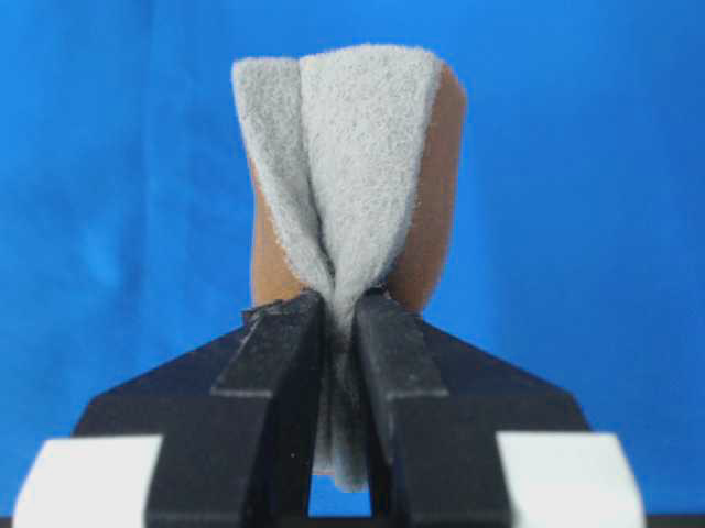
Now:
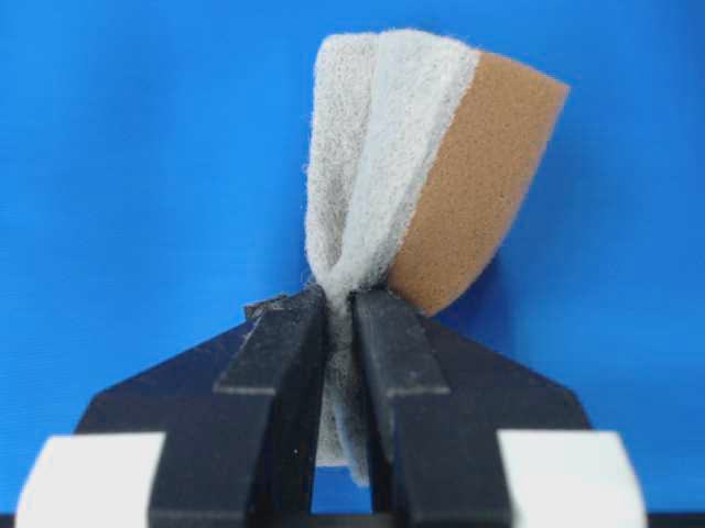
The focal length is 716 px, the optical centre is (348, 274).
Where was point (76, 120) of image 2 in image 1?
[244, 218]
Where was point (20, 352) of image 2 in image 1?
hidden
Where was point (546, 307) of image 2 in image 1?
[537, 361]
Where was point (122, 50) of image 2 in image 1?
hidden
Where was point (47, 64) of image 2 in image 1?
[228, 181]
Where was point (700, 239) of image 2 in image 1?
[637, 327]
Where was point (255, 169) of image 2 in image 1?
hidden
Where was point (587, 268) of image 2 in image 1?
[564, 339]
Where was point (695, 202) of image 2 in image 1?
[635, 304]
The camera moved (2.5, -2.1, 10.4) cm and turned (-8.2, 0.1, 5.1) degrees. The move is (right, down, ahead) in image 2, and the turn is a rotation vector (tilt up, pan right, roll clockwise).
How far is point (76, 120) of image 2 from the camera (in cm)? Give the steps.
Same point in image 1: (244, 218)
Lens distortion: small
Corrected for the turn = (244, 218) rotated by (8.2, -0.1, -5.1) degrees = (231, 123)
Disparity in x = 231 − 76 = 155 px
Pixels from centre = 231 − 348 = -117 px
Depth = (focal length × move right − pixels from centre × move ahead) / disparity = (716 × 2.5 − (-117) × 10.4) / 155 = (1790 − (-1216.8)) / 155 = 3006.8 / 155 = 19.4 cm
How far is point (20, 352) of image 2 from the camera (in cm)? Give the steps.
Same point in image 1: hidden, so can't triangulate
Estimated depth ≈ 18.5 cm
